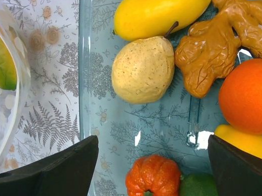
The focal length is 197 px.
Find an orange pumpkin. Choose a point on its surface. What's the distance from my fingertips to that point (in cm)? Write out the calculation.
Where the fingertips would meet: at (152, 140), depth ~ 14.9 cm
Orange pumpkin: at (153, 183), depth ~ 24.6 cm
Ahead = object depth - fingertip depth = 24.6 - 14.9 = 9.7 cm
Right of the fingertips ~ 0.0 cm
Down from the fingertips ~ 6.7 cm
Distance = sqrt(ahead**2 + right**2 + down**2) = sqrt(9.7**2 + 0.0**2 + 6.7**2) = 11.8 cm
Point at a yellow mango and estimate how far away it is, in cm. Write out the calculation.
Pixel: (157, 12)
Opposite edges: (114, 17), (199, 17)
Size in the image = 199 - 114 = 85 px
Physical size ~ 9.6 cm
Distance from the camera = focal length * physical size / size in the image = 197 * 9.6 / 85 = 22.2 cm
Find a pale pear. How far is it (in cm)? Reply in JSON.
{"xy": [143, 69], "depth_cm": 20.6}
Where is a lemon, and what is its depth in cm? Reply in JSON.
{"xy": [249, 145], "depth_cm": 19.3}
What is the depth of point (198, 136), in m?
0.269
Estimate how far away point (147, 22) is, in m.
0.210
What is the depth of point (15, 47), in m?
0.298
